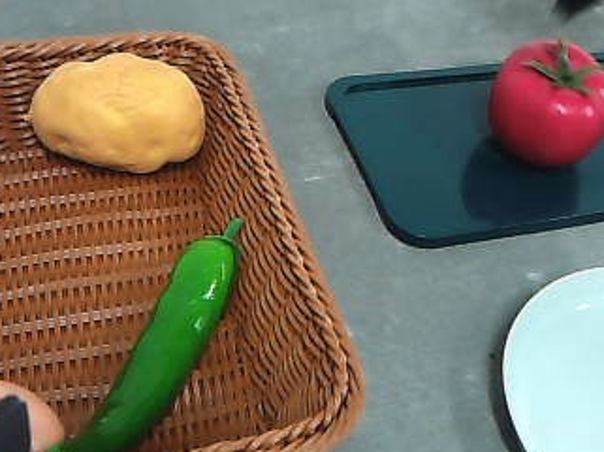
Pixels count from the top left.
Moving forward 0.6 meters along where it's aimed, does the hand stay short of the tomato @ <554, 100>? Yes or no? no
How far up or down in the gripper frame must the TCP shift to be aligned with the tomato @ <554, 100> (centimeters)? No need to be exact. down 5 centimeters
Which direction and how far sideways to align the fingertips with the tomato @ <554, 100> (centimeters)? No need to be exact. right 13 centimeters
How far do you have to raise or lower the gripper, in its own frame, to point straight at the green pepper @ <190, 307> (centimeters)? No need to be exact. down 11 centimeters
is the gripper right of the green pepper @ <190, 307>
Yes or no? yes
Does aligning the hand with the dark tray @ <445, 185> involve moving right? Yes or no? yes
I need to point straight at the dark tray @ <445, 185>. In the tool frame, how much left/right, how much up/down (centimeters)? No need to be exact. right 6 centimeters and down 11 centimeters
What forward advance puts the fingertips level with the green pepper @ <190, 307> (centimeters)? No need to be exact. ~26 centimeters
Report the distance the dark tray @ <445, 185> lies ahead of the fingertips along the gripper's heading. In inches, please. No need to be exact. ~16 inches
